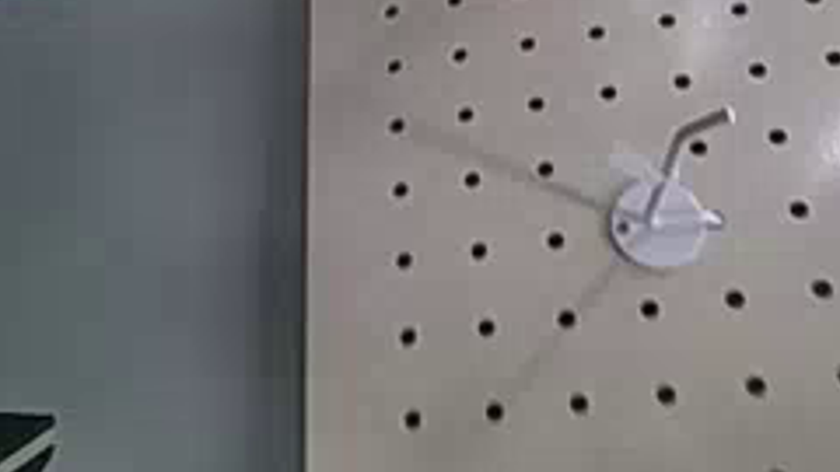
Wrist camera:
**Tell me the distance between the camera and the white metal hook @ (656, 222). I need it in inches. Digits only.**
10.7

